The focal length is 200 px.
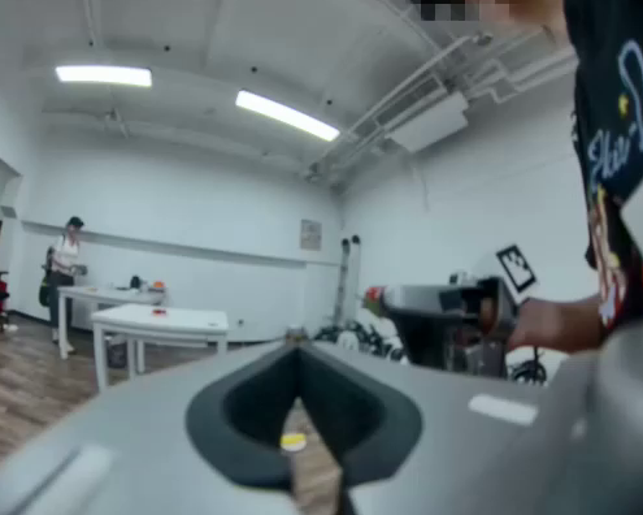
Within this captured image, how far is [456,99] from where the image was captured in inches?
58.43

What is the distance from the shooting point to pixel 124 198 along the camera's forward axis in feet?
6.153

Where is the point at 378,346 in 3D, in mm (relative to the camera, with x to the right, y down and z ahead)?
(748, 1147, 2415)

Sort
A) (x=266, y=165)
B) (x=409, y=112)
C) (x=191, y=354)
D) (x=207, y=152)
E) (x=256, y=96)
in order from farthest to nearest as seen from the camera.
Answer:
1. (x=266, y=165)
2. (x=207, y=152)
3. (x=191, y=354)
4. (x=409, y=112)
5. (x=256, y=96)

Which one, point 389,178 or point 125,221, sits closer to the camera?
point 125,221

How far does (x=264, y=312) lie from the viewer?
9.933 ft

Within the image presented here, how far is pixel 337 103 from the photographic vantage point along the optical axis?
2186 millimetres

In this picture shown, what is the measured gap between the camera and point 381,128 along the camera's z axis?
2.127 meters

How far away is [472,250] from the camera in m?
1.943

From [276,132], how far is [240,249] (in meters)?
1.902

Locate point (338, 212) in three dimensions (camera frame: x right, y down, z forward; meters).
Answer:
(0.351, -0.905, 3.910)

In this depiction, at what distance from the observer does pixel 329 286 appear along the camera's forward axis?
12.174 ft

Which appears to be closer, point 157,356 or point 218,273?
point 157,356

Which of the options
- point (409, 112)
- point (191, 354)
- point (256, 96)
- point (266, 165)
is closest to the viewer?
point (256, 96)

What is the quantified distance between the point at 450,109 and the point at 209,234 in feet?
11.289

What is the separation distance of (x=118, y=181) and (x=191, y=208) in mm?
1218

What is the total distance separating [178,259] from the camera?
237.1cm

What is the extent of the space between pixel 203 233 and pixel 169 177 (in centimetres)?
102.1

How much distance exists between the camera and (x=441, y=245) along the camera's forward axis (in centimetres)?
227.3

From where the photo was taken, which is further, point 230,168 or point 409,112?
point 230,168

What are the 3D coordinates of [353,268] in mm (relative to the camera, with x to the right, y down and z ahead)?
(554, 190, 3339)

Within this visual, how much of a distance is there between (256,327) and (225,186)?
90.45 inches

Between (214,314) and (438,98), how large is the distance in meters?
3.043
